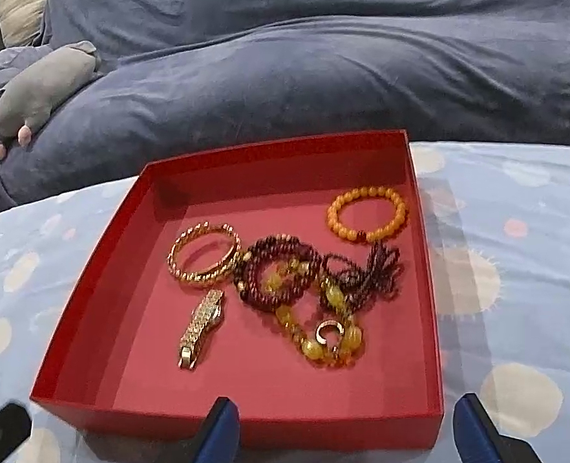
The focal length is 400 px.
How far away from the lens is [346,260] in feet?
0.855

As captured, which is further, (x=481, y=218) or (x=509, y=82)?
(x=509, y=82)

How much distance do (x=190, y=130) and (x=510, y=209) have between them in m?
0.707

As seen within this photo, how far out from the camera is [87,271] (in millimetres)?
279

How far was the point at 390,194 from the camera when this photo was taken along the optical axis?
323mm

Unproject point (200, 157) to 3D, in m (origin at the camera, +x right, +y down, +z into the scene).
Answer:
(-0.079, -0.069, 0.360)

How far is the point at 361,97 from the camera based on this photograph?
75.7 centimetres

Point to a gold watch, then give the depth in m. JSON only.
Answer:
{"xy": [200, 336], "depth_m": 0.258}

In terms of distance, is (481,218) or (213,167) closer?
(481,218)

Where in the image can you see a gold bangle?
(205,258)

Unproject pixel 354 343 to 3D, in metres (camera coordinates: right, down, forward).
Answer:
(0.041, 0.066, 0.228)

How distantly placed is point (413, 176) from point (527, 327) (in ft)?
0.415

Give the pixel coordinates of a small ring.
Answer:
(329, 332)

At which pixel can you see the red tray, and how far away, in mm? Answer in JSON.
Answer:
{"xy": [99, 336], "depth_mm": 275}

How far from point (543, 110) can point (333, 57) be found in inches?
17.43

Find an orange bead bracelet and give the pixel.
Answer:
(368, 213)

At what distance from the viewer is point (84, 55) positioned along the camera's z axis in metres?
1.144

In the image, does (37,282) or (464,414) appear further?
(37,282)

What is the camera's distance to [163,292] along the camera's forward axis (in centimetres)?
30.7

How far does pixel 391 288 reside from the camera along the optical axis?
0.253 metres

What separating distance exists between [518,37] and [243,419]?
0.952 m

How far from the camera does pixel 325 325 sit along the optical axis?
247mm
